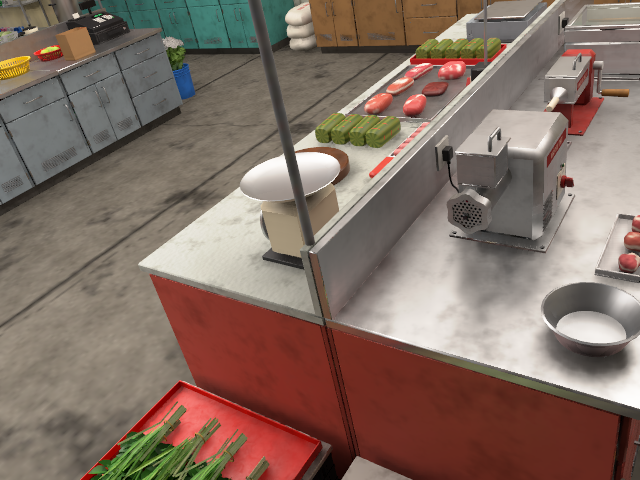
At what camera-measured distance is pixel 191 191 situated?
4.062 metres

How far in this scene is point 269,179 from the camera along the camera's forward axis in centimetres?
161.5

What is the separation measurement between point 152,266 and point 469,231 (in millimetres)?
963

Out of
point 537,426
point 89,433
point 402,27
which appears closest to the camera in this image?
point 537,426

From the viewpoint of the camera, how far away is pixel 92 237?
3754 mm

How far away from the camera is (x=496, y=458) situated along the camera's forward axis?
4.429 ft

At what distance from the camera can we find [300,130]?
15.238 feet

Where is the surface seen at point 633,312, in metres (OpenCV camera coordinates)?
(0.645, 0.149, 1.193)

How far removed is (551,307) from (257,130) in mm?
3858

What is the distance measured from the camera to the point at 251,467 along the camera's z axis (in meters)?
1.642

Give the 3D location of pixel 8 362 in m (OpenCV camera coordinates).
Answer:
(-1.513, 0.595, 2.817)

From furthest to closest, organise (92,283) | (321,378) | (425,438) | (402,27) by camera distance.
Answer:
(402,27) → (92,283) → (321,378) → (425,438)

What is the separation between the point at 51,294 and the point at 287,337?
2223 millimetres

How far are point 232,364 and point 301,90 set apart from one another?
13.418ft

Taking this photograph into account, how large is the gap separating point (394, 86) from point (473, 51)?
1.638ft

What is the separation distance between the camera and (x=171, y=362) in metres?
2.599

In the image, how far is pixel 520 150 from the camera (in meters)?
1.394

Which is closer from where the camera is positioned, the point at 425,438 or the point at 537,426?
the point at 537,426

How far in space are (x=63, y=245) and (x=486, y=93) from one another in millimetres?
2864

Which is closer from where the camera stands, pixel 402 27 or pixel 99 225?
pixel 99 225

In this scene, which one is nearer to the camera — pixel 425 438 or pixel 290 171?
pixel 290 171

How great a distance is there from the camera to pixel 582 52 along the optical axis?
206.7 cm

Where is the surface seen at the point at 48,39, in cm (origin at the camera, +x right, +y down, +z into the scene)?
(-233.1, -172.2, 498.0)
